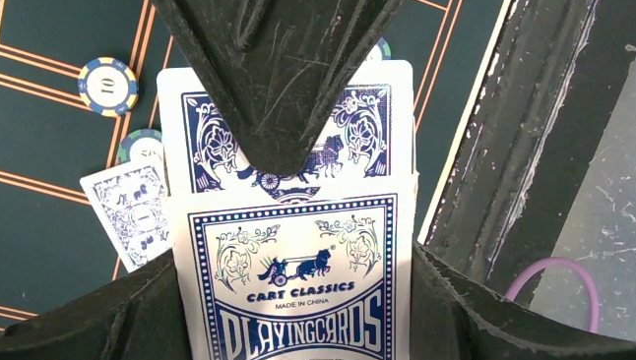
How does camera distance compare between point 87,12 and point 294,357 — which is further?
point 87,12

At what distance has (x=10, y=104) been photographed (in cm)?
31.0

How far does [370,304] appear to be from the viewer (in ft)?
0.387

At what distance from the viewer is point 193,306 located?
0.374ft

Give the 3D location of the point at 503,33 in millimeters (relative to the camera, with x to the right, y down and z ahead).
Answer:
(146, -114, 325)

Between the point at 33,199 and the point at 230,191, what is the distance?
294 millimetres

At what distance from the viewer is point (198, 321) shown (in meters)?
0.115

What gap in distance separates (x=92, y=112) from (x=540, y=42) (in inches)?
13.75

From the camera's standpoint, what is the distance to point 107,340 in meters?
0.074

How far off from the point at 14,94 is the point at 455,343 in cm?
34.9

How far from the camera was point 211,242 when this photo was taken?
10.9 centimetres

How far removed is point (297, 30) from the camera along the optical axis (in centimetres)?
8.1

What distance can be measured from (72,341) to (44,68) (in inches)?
12.14

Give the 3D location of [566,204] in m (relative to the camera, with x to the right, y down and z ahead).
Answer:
(0.212, 0.021, 0.354)

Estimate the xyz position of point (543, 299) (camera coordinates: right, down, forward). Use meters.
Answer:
(0.201, 0.106, 0.371)

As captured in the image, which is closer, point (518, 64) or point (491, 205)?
point (518, 64)

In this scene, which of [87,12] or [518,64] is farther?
[518,64]

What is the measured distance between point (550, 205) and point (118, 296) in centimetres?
35.5

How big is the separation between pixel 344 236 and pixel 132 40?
10.52 inches

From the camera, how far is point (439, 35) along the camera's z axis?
0.322 m

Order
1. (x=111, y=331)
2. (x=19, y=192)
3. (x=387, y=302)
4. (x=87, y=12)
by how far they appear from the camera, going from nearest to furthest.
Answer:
(x=111, y=331) → (x=387, y=302) → (x=87, y=12) → (x=19, y=192)

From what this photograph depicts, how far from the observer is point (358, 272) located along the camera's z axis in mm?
115

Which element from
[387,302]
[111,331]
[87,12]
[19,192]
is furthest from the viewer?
[19,192]
